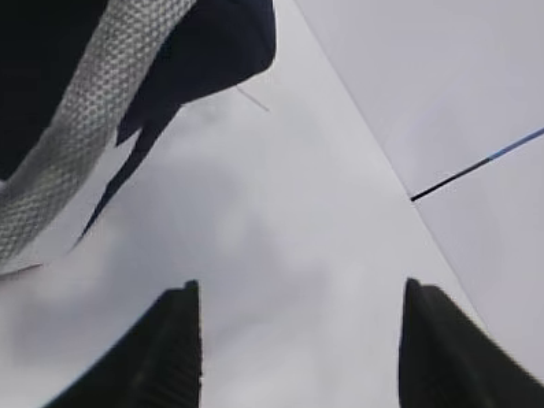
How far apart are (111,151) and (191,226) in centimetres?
17.1

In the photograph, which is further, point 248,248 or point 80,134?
point 248,248

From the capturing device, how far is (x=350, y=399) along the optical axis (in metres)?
0.425

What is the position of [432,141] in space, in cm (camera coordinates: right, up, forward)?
(12.6, 4.9, 52.1)

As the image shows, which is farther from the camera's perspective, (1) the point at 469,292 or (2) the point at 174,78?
(1) the point at 469,292

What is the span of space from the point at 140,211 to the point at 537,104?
27.8 centimetres

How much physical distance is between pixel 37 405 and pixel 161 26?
213mm

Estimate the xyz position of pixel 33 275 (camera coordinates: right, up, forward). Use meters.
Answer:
(-0.116, -0.035, 0.336)

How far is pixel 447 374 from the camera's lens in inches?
3.55

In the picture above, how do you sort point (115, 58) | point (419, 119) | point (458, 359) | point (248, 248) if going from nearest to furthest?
point (458, 359), point (115, 58), point (248, 248), point (419, 119)

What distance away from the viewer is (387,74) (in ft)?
1.736

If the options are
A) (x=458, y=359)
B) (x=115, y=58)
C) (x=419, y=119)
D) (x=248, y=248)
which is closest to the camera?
(x=458, y=359)

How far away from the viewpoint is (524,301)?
0.514 m

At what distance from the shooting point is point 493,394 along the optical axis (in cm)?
8.2

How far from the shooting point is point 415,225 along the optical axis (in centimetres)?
54.5

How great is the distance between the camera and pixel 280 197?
18.23 inches

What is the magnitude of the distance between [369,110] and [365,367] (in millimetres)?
215

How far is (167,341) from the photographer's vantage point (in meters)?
0.096

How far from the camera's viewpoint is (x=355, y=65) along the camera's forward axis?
546 mm

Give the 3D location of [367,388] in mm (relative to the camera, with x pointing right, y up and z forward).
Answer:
(63, -120, 438)

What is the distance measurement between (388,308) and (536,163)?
148mm

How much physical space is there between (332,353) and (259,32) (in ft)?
0.927

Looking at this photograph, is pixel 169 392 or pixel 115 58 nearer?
pixel 169 392
